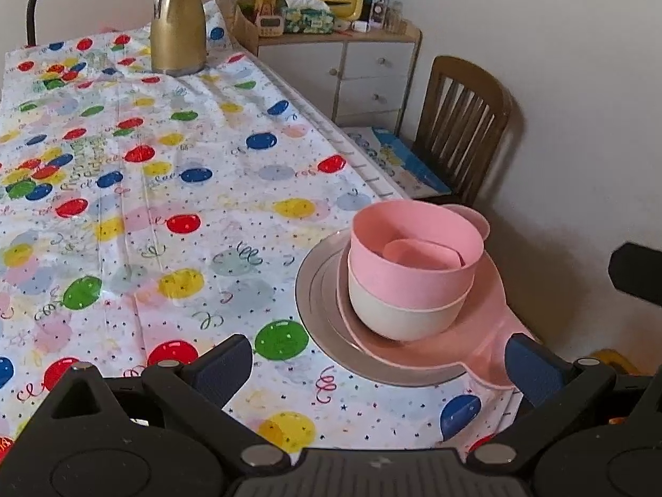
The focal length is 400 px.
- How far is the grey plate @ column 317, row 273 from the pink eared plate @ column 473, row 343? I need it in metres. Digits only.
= 0.165
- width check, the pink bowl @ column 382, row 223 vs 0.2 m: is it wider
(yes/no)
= no
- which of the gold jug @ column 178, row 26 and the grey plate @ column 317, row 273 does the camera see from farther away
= gold jug
